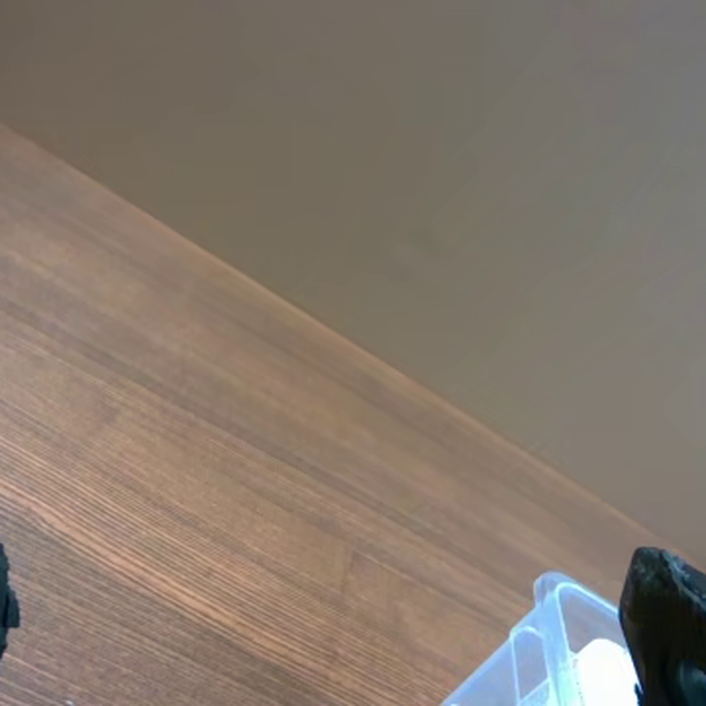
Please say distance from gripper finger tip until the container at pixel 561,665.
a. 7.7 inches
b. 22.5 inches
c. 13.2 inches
a
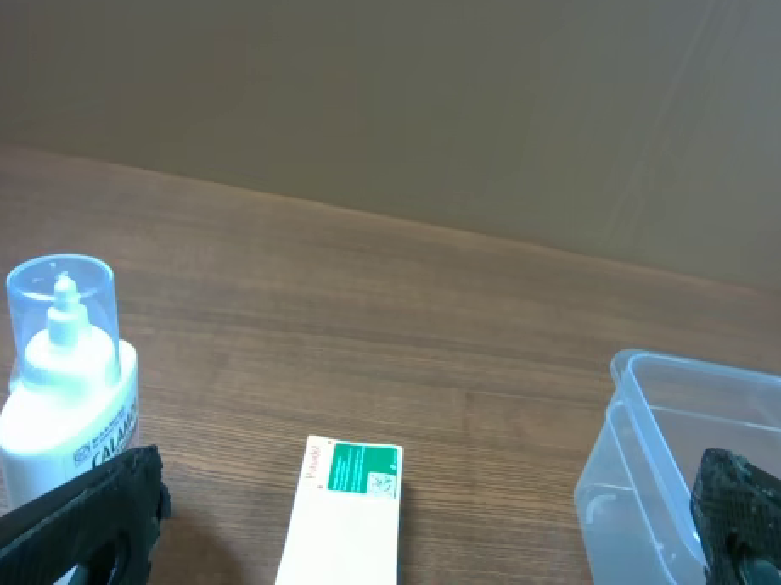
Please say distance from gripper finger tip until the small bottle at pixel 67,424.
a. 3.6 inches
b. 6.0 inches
b
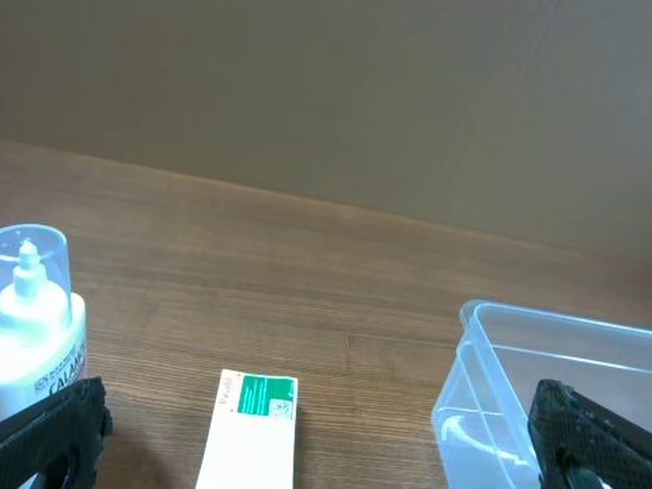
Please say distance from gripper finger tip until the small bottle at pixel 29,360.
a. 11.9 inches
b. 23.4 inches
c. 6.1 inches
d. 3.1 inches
c
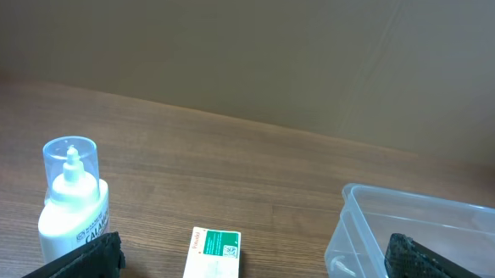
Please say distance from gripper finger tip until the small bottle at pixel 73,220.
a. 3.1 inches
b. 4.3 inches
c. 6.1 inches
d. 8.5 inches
c
